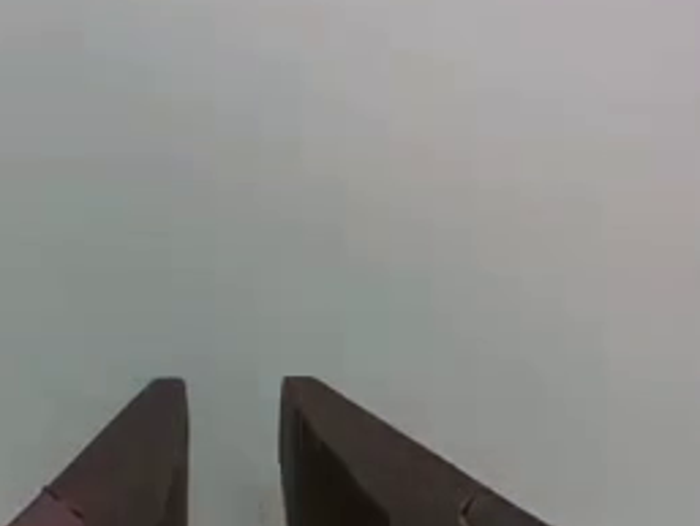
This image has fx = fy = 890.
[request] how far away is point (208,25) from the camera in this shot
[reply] About 11.3 centimetres
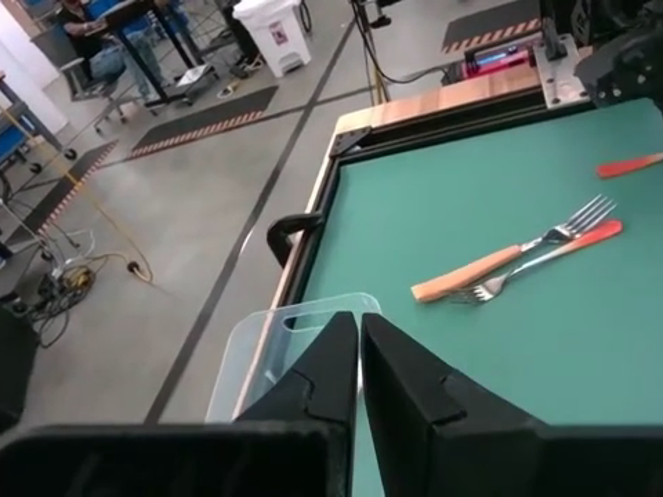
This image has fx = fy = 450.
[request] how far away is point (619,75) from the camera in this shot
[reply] About 37.9 centimetres
